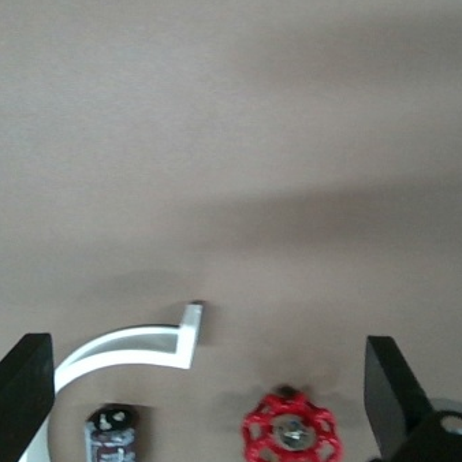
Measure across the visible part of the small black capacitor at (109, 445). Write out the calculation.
Actual span ≈ 2.7 cm
Endpoints: (86, 446), (137, 445)
Span in the image = √((137 - 86)² + (446 - 445)²) = 51 px
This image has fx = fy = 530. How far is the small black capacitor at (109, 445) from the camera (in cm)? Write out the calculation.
Depth = focal length × actual span / span in the image = 530 × 2.7 / 51 = 28.1 cm
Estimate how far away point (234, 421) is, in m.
0.30
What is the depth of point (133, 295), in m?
0.30
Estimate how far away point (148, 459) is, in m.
0.32
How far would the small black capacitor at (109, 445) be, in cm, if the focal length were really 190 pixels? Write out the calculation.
Depth = focal length × actual span / span in the image = 190 × 2.7 / 51 = 10.1 cm
